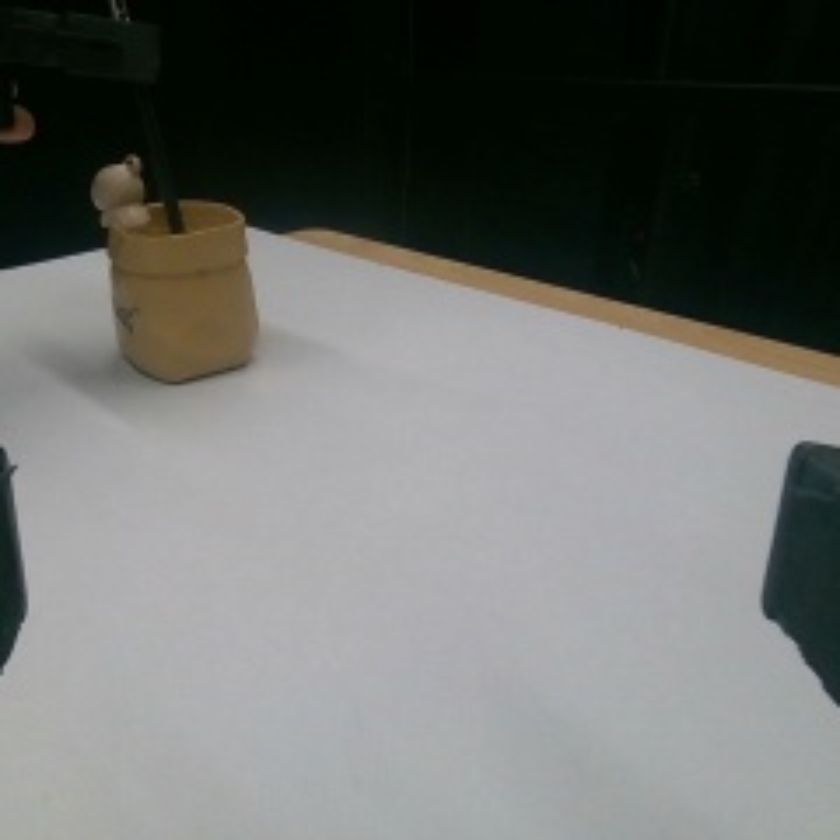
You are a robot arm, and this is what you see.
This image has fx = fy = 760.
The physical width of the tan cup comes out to 2.8 inches.
